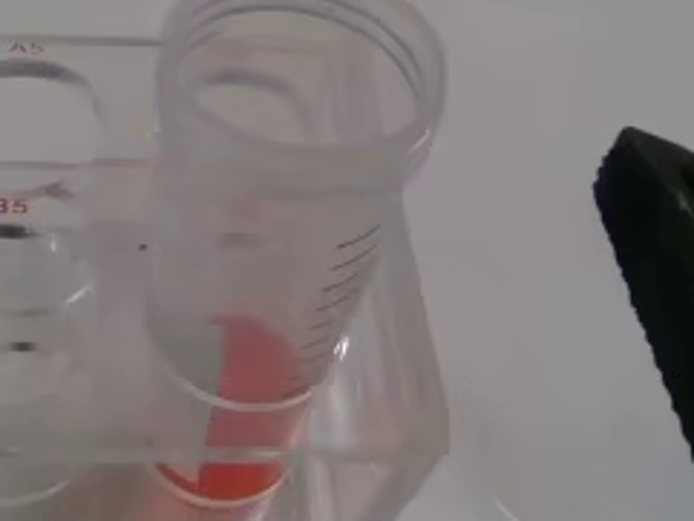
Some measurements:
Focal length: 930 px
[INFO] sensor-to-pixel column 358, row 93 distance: 0.108 m
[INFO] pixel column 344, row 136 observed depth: 0.109 m
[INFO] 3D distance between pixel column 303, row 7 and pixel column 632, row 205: 0.047 m
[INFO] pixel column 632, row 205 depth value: 0.121 m
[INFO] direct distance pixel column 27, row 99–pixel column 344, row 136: 0.075 m
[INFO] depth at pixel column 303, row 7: 0.104 m
